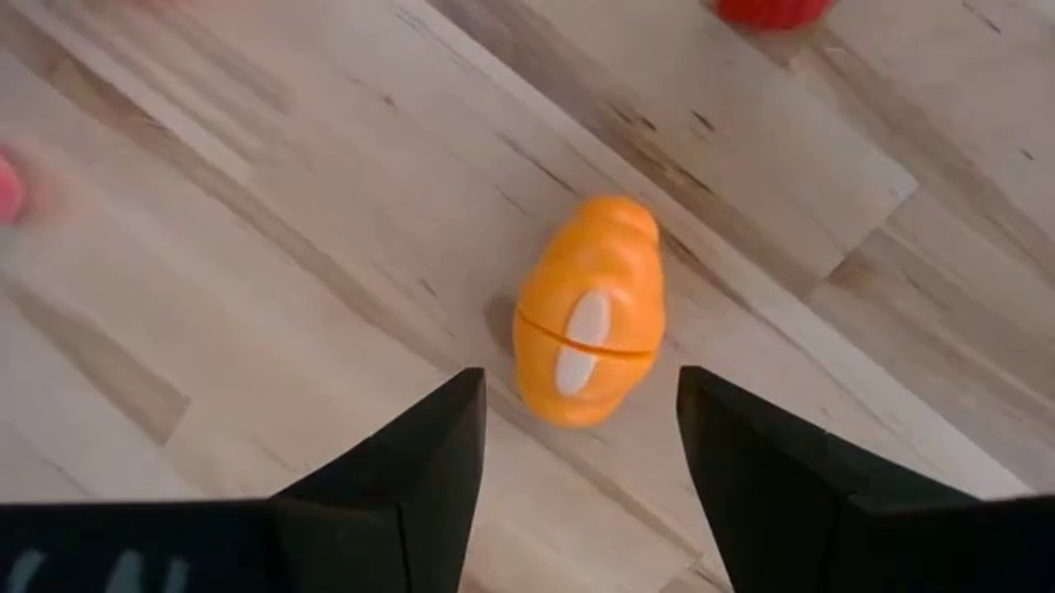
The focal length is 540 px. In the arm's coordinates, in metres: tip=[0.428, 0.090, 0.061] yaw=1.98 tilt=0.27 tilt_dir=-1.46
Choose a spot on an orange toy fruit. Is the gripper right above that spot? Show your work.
Orange toy fruit: at (590, 318)
Spot straight below the gripper: (611, 333)
Offset right in the picture ≈ -0.005 m
Offset up in the picture ≈ 0.003 m
Picture right, in the arm's axes = (cos(yaw), sin(yaw)) = (cos(1.98), sin(1.98)) = (-0.398, 0.917)
Picture up, in the arm's axes = (-sin(yaw), cos(yaw)) = (-0.917, -0.398)
Move = offset right × picture right + offset up × picture up = -0.005 × (-0.398, 0.917) + 0.003 × (-0.917, -0.398) = (-0.001, -0.006) m
Goal = tip + move = (0.428, 0.090) + (-0.001, -0.006) = (0.427, 0.084) m
Length of the move = √((-0.001)² + (-0.006)²) = 0.006 m
Lined up (within 0.02 m)? 0.006 < 0.02, so yes
